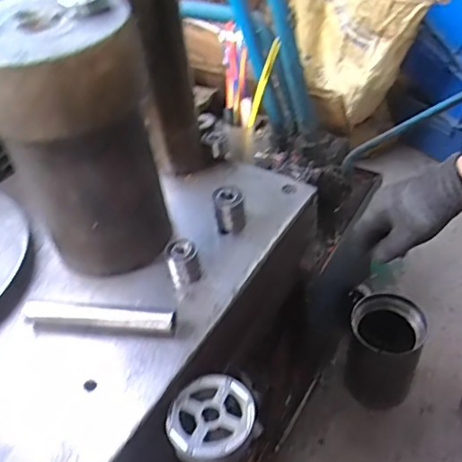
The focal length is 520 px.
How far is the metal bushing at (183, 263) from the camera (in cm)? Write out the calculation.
Opposite edges: (177, 238), (189, 285)
True size: about 5.1 cm
Size in pixels = sqrt((189 - 177)^2 + (285 - 238)^2) = 49 px
Distance = focal length * true size / size in pixels = 520 * 5.1 / 49 = 54.1 cm
